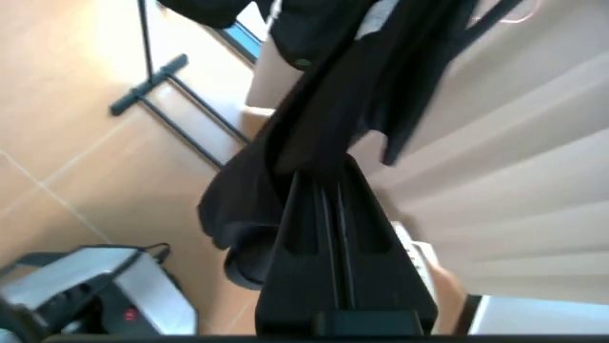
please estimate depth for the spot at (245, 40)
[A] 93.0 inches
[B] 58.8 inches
[B]
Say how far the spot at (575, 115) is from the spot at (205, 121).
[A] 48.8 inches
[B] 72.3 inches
[A]
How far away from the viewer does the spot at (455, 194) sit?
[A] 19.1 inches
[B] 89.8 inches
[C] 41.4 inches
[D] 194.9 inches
[C]
